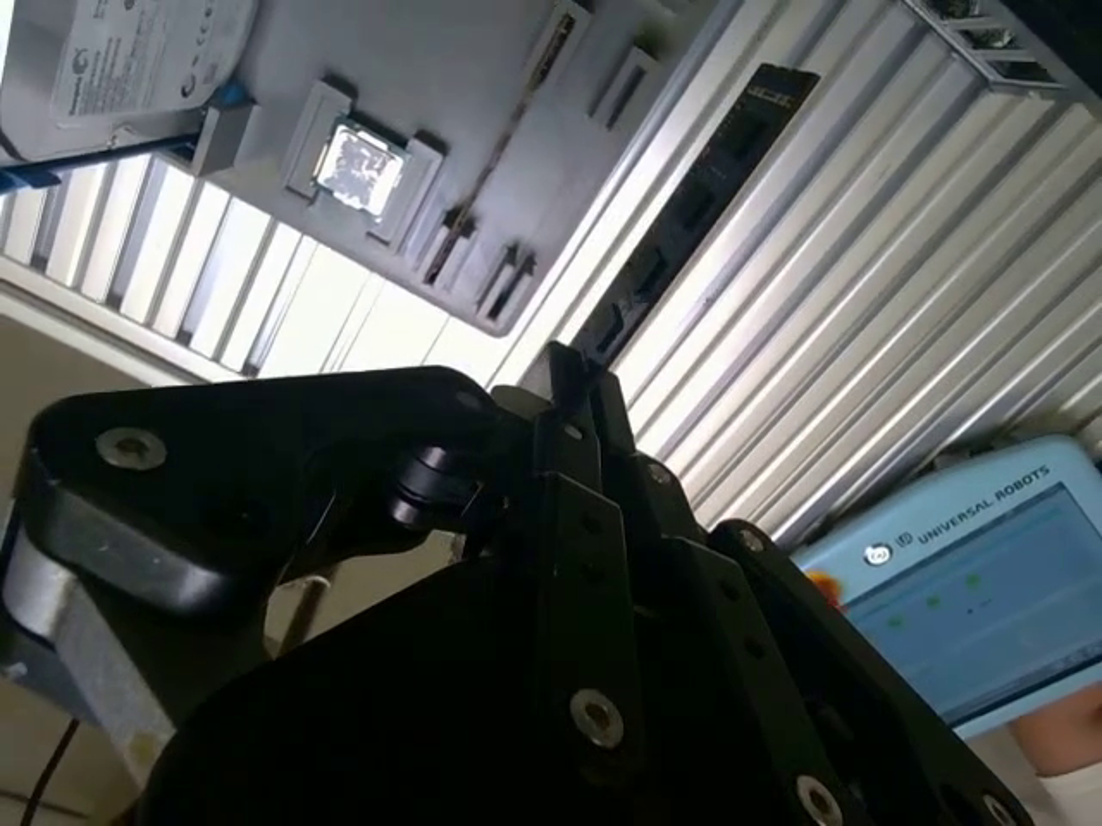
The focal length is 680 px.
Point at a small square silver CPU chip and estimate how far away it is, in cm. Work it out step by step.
Position in the image: (362, 164)
Opposite edges: (325, 153), (397, 187)
Apparent size = sqrt((397 - 325)^2 + (187 - 153)^2) = 80 px
Real size: about 3.6 cm
Depth = focal length * real size / apparent size = 680 * 3.6 / 80 = 30.6 cm
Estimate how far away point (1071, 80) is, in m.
0.20
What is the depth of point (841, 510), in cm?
43.7
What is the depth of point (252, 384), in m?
0.09
